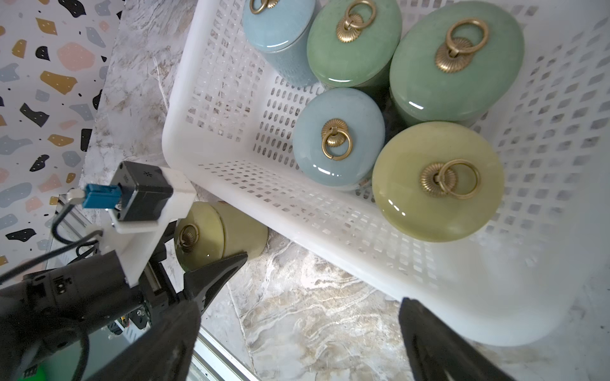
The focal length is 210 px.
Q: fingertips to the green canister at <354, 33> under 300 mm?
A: yes
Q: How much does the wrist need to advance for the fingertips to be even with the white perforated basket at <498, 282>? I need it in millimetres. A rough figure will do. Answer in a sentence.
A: In the gripper's forward direction, the gap from the tips to the white perforated basket measures 40 mm.
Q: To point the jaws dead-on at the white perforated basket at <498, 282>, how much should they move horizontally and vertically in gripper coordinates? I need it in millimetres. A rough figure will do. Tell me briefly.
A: Move the gripper 132 mm right and 28 mm down.
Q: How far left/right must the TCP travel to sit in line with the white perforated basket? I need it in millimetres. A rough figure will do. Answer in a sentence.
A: Taken left-right from the claw, the white perforated basket is located 132 mm right.
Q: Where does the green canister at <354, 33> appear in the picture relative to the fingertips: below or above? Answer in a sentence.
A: In the picture, the green canister at <354, 33> is above the fingertips.
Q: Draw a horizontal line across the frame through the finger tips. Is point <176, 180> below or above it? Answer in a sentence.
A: Point <176, 180> appears above the finger tips in the frame.
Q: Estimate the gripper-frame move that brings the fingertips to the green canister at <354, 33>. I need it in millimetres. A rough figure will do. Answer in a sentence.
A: The gripper should go 41 mm right, 115 mm up and 140 mm forward.
